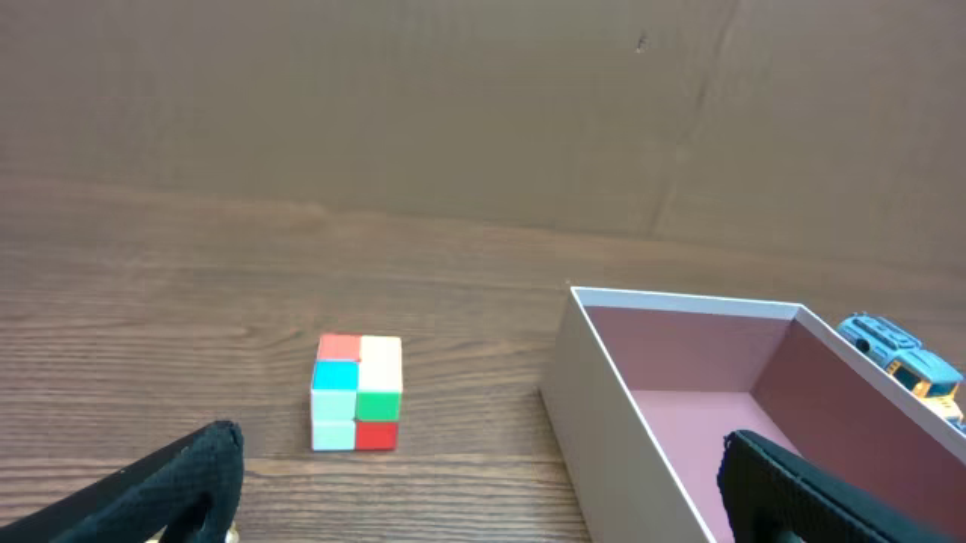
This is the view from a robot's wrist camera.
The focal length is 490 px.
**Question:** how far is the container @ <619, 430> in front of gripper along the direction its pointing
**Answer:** 11.5 centimeters

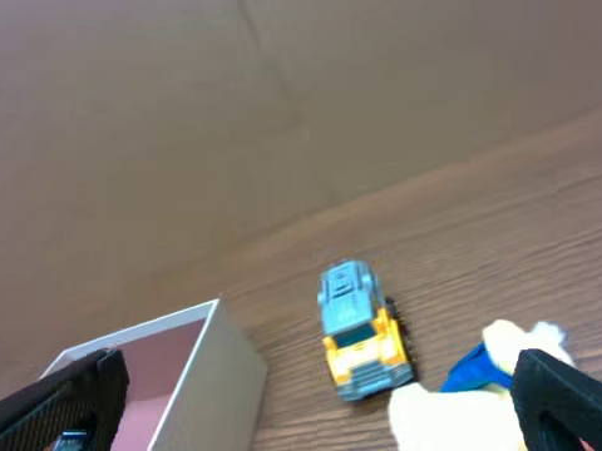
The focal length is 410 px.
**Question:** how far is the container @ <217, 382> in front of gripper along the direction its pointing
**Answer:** 15.7 centimeters

